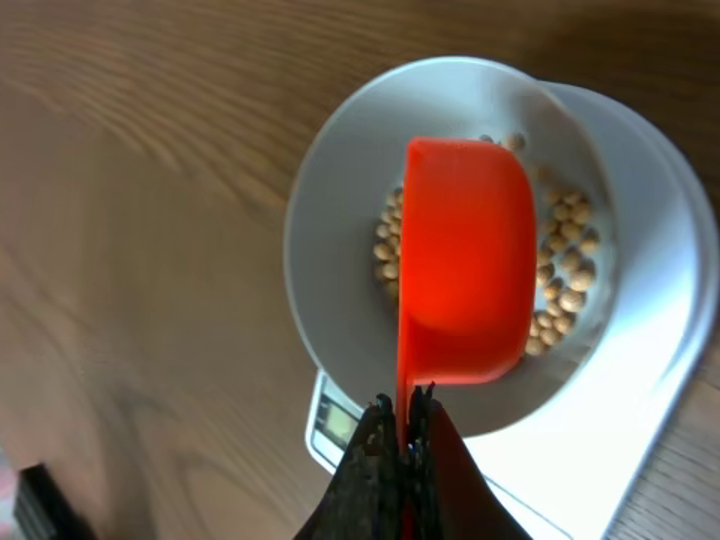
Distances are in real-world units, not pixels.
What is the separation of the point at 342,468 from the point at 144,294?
0.39m

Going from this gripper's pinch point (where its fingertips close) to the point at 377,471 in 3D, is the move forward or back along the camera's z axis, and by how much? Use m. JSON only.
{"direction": "back", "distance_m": 0.023}

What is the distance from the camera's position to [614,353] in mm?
158

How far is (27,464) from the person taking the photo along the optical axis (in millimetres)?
599

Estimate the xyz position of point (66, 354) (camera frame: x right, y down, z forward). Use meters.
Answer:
(-0.303, 0.088, 0.523)

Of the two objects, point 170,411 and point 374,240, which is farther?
point 170,411

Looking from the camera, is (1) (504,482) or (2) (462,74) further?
(1) (504,482)

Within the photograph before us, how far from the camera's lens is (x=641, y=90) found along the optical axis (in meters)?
0.18

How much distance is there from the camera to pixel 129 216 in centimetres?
43.4

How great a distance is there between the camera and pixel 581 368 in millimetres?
120

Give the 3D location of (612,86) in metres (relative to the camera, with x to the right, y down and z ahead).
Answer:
(0.103, -0.075, 0.190)

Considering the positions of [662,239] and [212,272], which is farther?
[212,272]

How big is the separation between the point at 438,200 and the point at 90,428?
51.4cm

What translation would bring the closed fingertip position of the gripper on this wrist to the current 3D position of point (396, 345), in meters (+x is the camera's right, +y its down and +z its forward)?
(0.009, -0.004, 0.099)

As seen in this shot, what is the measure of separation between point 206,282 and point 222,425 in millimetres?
104

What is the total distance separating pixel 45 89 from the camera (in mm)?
540

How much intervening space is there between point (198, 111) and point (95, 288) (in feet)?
0.72

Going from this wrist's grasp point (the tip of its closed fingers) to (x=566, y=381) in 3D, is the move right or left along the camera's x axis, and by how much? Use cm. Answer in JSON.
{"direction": "right", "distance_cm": 4.8}

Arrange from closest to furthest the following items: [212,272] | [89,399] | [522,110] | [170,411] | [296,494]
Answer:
[522,110]
[296,494]
[212,272]
[170,411]
[89,399]

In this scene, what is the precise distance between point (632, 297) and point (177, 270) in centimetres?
33.0

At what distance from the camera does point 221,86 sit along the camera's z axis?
0.35 m

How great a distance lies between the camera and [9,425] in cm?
63.2

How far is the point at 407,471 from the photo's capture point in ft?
0.24

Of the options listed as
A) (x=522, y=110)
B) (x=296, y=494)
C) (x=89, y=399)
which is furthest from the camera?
(x=89, y=399)

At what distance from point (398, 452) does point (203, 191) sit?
1.064 feet

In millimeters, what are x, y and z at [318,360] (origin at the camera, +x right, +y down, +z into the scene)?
(-15, 33, 180)

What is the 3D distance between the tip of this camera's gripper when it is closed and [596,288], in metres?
0.09
